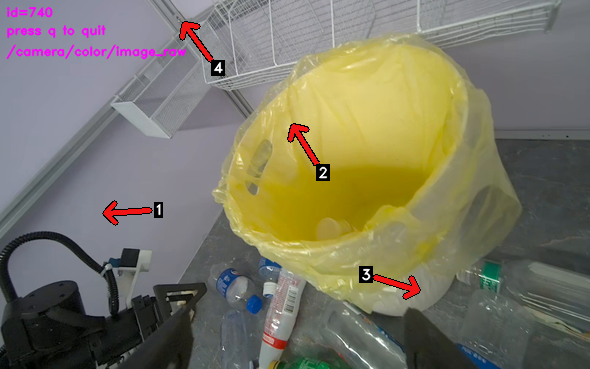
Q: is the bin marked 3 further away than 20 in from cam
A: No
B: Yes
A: A
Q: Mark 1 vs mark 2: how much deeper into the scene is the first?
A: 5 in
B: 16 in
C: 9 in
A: C
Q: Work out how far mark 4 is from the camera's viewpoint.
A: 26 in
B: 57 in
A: A
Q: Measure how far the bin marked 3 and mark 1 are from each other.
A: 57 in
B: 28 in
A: B
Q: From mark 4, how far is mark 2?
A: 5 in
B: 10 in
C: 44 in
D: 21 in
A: D
